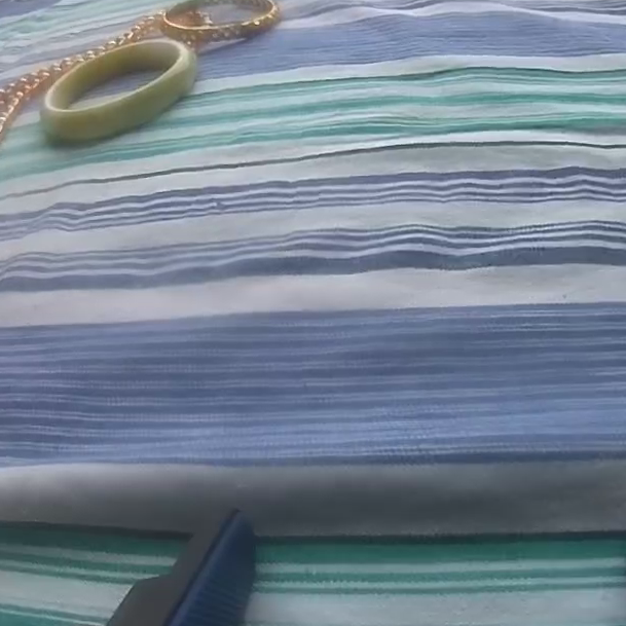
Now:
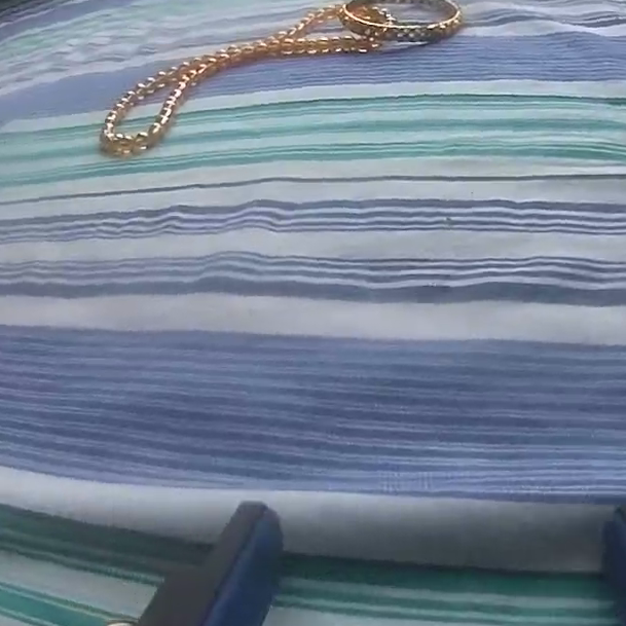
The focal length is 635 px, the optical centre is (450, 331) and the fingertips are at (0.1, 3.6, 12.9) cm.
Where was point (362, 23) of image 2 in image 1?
[178, 27]
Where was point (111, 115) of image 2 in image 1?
out of view
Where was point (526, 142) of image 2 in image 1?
[312, 124]
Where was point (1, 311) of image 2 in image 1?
out of view
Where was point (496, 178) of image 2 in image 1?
[274, 161]
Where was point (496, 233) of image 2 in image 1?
[262, 213]
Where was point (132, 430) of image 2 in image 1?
out of view
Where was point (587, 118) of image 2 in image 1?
[376, 96]
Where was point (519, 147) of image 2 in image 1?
[304, 129]
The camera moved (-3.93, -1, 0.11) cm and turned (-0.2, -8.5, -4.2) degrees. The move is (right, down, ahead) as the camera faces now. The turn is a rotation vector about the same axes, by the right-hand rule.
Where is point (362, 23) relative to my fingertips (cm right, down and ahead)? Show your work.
Match in image 1: (178, 27)
Lens distortion: too large to triangulate
Estimated depth ≈ 30.2 cm
Right of the camera ≈ -4.6 cm
Down from the camera ≈ -16.2 cm
From the fingertips = (right, down, depth) − fingertips = (-4.6, -16.2, 30.2) − (0.1, 3.6, 12.9) = (-4.7, -19.8, 17.3) cm
Is that point where the fingertips would close? no
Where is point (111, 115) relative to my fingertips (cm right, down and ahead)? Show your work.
Match in image 1: out of view, so can't triangulate
Estimated depth ≈ 27.4 cm
Right of the camera ≈ -17.1 cm
Down from the camera ≈ -10.9 cm
From the fingertips = (right, down, depth) − fingertips = (-17.1, -10.9, 27.4) − (0.1, 3.6, 12.9) = (-17.2, -14.5, 14.5) cm
Is that point where the fingertips would close? no
